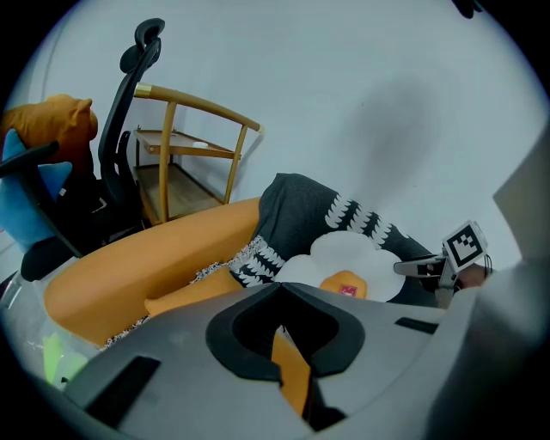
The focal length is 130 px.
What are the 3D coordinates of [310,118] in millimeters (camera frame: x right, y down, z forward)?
(102, -318, 342)

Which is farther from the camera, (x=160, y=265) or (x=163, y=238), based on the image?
(x=163, y=238)

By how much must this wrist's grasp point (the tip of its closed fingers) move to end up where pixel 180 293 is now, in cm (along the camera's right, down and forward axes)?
(-16.6, 6.7, 5.7)

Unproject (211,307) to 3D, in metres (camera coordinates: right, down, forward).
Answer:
(-0.039, 0.052, 0.064)

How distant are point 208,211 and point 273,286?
26.1 cm

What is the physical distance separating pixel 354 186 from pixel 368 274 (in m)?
0.244

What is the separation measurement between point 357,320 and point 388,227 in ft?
1.144

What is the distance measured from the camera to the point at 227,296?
3.10 inches

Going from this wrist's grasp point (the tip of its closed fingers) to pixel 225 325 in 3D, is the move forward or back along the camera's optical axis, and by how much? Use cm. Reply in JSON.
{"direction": "back", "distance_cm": 6.0}

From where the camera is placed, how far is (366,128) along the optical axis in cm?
27.6

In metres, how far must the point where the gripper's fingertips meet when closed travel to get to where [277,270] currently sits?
0.301

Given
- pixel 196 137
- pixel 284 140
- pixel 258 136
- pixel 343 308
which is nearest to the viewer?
pixel 343 308

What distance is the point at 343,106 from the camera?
0.932 feet

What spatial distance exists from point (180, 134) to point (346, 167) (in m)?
0.888

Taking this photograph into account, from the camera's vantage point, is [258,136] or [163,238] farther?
[258,136]

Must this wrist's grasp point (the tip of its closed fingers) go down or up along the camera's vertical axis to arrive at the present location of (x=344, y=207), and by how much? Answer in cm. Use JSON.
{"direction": "up", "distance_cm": 8.5}

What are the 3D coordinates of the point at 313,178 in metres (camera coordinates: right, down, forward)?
(0.114, -0.133, 0.402)

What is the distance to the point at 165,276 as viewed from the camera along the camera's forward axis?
0.573ft

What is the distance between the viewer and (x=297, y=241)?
0.373m

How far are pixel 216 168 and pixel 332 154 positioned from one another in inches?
22.76

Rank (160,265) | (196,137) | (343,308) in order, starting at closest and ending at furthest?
(343,308) → (160,265) → (196,137)

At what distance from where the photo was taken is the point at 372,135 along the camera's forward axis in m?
0.275

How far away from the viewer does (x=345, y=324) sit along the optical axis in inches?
1.89

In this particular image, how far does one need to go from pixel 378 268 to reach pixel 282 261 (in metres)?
0.275

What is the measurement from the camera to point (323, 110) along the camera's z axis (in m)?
0.315

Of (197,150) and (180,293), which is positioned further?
(197,150)

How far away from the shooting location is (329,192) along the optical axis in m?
0.350
